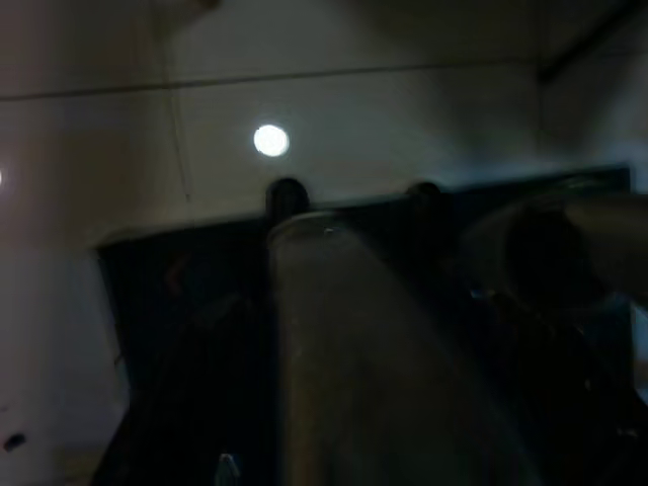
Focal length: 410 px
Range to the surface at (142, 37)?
Its depth is about 53.7 cm.

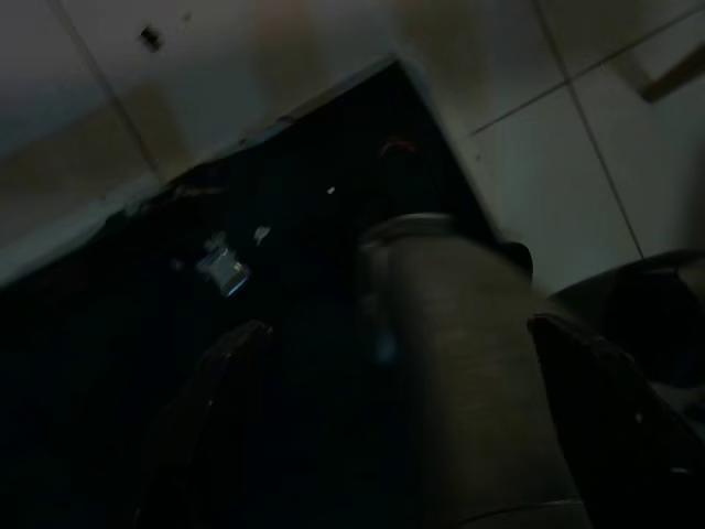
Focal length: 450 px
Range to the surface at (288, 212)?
Its depth is about 59.5 cm.

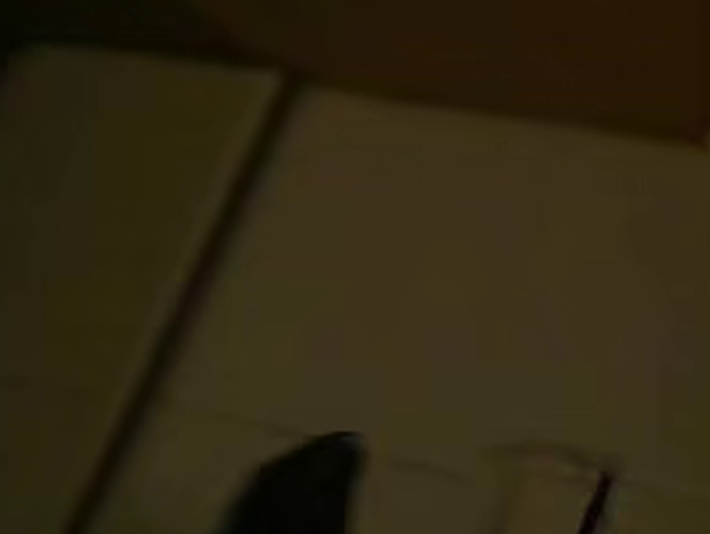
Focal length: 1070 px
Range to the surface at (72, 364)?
Its depth is about 30.3 cm.

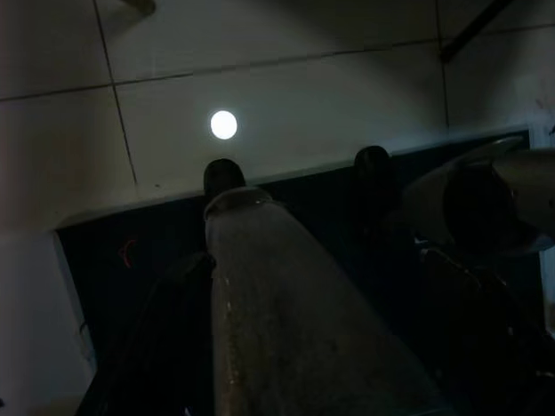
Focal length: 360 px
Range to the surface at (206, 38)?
Its depth is about 56.5 cm.

